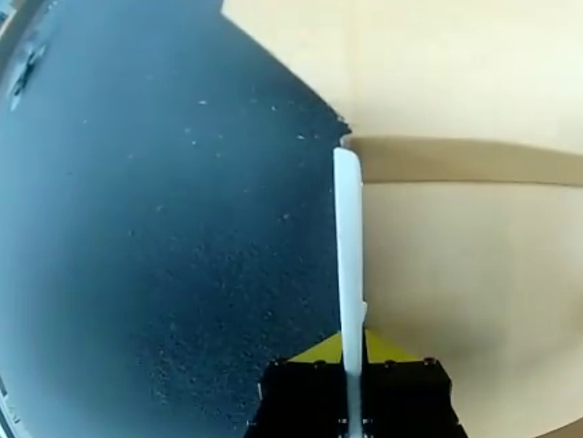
Q1. If I'm looking through this camera, how far away is the spot at (460,148) in m?
A1. About 0.099m.

Q2. If I'm looking through this camera, how far away is the spot at (323,15) in m?
A2. About 0.121m.

Q3. If I'm looking through this camera, how far away is the spot at (348,216) in m?
A3. About 0.081m.

Q4. If I'm looking through this camera, how far away is the spot at (195,317) in m?
A4. About 0.118m.

Q5. If I'm looking through this camera, how far away is the spot at (215,431) in m?
A5. About 0.113m.

Q6. If I'm looking through this camera, how far away is the spot at (313,185) in m?
A6. About 0.113m.

Q7. Compute the depth of the spot at (535,172) in camera coordinates. Give it in m.
A7. About 0.091m.

Q8. Taking depth into account, what's the distance between the spot at (323,15) and the spot at (313,185) in m?
A8. About 0.094m.

